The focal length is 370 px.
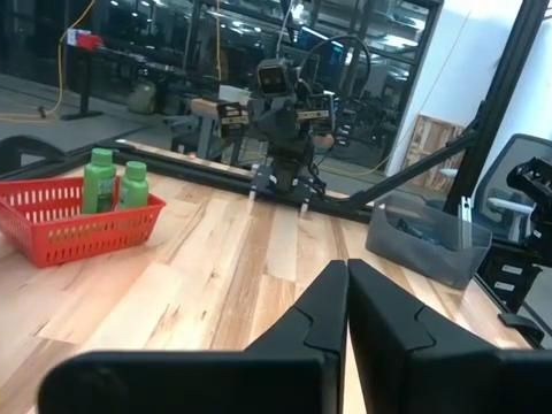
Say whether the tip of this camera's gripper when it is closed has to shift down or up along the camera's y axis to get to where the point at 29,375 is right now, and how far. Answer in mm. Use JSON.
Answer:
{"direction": "down", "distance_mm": 106}

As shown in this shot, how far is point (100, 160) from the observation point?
0.48m

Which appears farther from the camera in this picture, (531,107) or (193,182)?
(531,107)

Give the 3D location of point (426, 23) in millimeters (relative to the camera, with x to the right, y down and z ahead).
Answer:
(1536, -1881, 3667)

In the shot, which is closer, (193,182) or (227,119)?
(227,119)

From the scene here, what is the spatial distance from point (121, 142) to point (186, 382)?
2.899 feet

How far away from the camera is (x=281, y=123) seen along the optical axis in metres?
0.57

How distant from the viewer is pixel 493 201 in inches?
80.83

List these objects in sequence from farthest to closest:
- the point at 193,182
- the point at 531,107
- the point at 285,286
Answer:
the point at 531,107, the point at 193,182, the point at 285,286

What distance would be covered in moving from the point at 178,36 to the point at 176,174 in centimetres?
333.2

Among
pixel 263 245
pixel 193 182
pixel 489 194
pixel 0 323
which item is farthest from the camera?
pixel 489 194

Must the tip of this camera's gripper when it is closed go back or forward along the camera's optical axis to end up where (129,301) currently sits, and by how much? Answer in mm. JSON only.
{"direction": "forward", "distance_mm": 282}

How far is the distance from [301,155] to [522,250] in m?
0.54

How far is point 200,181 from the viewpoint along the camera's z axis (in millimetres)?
768

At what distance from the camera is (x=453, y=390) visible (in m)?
0.04

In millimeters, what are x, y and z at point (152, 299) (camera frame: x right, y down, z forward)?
(-127, 97, 401)

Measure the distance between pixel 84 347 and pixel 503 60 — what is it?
77.6 cm

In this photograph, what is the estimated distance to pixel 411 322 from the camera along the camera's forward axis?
6.5 cm

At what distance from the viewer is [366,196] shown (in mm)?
759

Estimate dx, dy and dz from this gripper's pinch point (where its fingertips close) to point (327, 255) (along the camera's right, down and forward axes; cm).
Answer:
(6.0, 5.7, 47.8)

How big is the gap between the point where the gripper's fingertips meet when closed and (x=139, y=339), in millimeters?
295

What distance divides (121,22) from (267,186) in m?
3.70

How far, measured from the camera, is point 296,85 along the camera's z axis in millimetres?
584

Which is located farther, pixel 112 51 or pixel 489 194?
pixel 112 51

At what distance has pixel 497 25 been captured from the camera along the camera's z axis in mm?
3434

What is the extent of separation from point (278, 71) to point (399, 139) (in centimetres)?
368.8

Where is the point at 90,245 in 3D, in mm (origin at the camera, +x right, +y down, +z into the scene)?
(-205, 43, 437)
